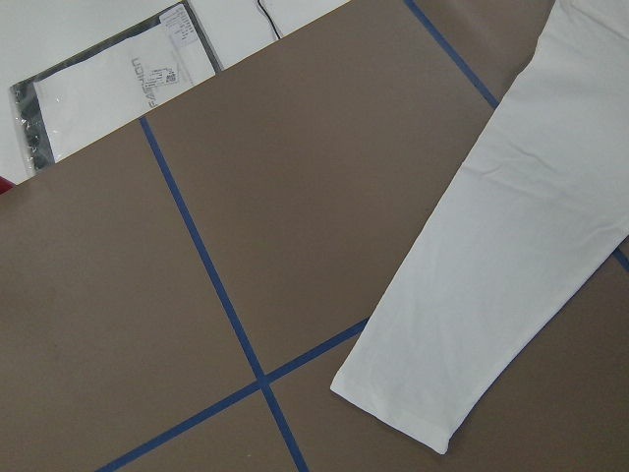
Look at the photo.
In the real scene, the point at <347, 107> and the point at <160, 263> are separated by 12.1 in, point to point.
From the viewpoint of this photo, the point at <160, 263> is 22.2 in away.
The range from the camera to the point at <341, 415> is 18.8 in.
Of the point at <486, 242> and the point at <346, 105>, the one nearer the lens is the point at <486, 242>.
